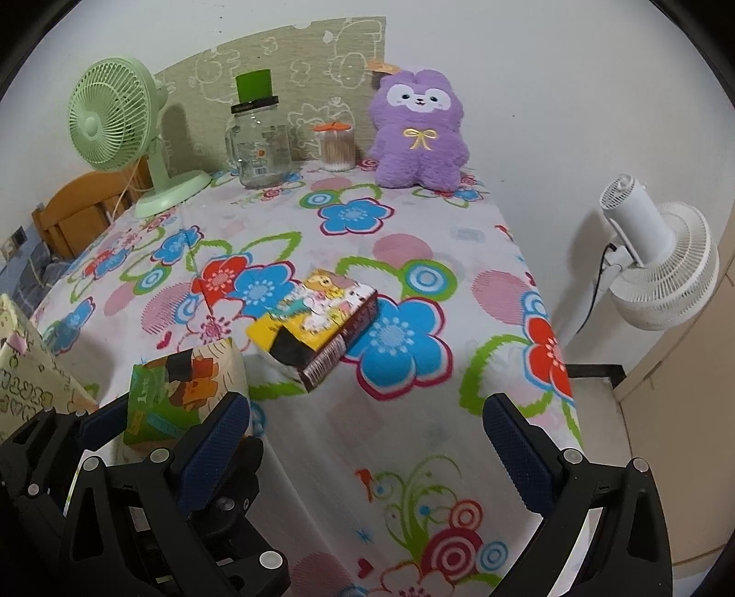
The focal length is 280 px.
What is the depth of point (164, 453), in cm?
6.3
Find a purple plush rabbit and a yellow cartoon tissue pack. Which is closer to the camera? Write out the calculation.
Purple plush rabbit: at (417, 113), depth ≈ 30.1 cm
Yellow cartoon tissue pack: at (304, 334), depth ≈ 15.6 cm
Comparison: 15.6 < 30.1
Closer to the camera: yellow cartoon tissue pack
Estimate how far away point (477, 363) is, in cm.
16.7
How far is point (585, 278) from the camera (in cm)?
56.3
